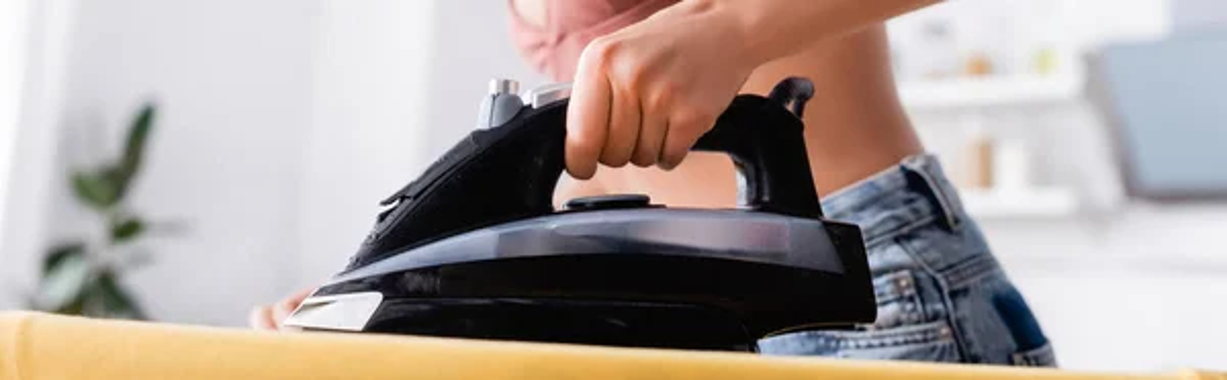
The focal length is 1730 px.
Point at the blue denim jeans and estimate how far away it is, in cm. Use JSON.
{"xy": [925, 280], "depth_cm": 102.1}
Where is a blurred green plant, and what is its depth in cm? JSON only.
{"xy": [109, 248], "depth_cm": 232.6}
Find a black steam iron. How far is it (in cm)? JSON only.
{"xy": [604, 246], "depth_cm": 84.1}
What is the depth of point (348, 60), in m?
2.788
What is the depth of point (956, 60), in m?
2.447
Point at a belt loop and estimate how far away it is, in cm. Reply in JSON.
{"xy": [935, 188], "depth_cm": 105.6}
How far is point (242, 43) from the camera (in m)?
2.705
